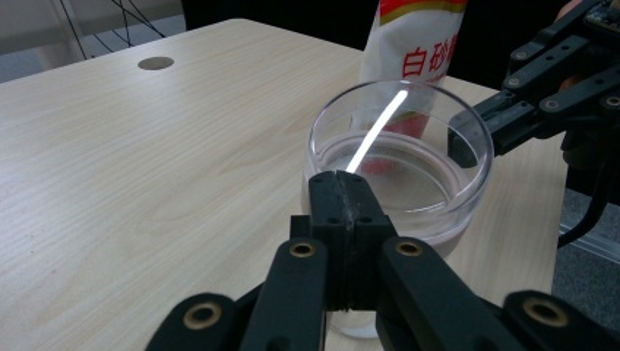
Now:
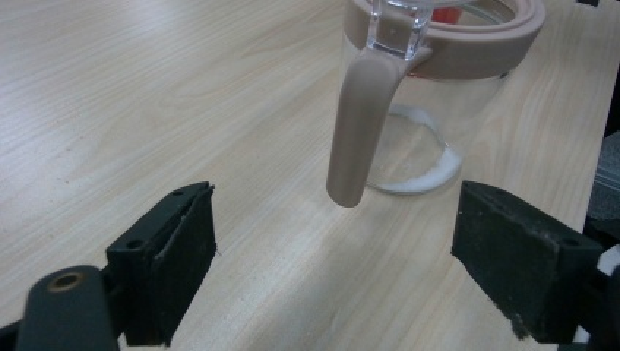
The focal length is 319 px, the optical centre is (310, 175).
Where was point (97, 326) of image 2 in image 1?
on the gripper
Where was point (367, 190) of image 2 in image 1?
[331, 335]
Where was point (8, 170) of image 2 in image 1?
out of view
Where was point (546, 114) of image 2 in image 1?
[502, 237]
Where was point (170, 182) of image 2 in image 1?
[137, 325]
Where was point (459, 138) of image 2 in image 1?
hidden
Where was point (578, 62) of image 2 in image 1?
[531, 176]
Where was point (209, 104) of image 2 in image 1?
[184, 229]
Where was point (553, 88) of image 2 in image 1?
[509, 206]
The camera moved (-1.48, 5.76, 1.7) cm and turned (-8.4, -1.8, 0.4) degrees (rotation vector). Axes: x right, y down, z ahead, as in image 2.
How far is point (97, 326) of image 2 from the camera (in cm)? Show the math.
Same point in image 1: it moves with the camera, so can't triangulate
Estimated depth ≈ 5.1 cm
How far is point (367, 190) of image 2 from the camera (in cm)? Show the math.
Same point in image 1: (331, 335)
Lens distortion: small
With the camera's turn undone = (331, 335) rotated by (8.4, 1.8, -0.4) degrees = (340, 280)
Disparity in y = 280 - 190 = 90 px
Pixels from centre = 280 - 175 = 105 px
Depth = (focal length × move down - pixels from centre × move ahead) / disparity = (319 × 5.76 - 105 × 1.7) / 90 = (1837.44 - 178.5) / 90 = 1658.94 / 90 = 18.4 cm
